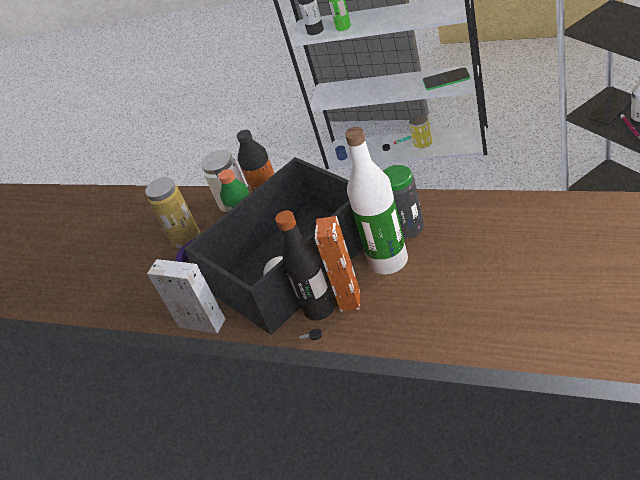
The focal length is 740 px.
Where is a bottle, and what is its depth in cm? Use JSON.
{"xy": [253, 160], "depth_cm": 151.3}
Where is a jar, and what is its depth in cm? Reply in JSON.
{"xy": [172, 211], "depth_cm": 149.5}
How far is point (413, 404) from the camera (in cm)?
75.3
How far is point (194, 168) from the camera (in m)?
3.14
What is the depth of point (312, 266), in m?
1.25
